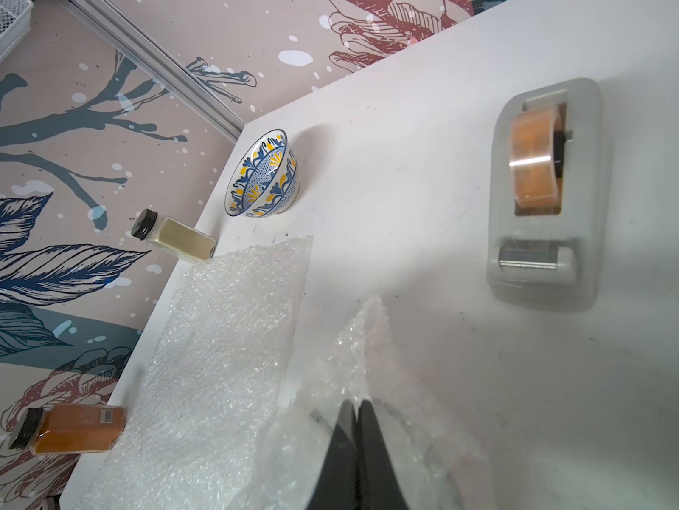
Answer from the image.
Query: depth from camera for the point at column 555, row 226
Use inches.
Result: approx. 5.7 inches
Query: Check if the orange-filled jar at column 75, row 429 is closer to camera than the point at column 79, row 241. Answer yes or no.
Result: yes
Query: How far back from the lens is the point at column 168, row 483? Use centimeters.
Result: approx. 31.7 centimeters
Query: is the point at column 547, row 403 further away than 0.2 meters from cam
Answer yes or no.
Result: no
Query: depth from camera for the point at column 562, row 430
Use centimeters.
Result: approx. 13.6 centimeters
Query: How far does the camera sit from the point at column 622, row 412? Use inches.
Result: approx. 4.9 inches
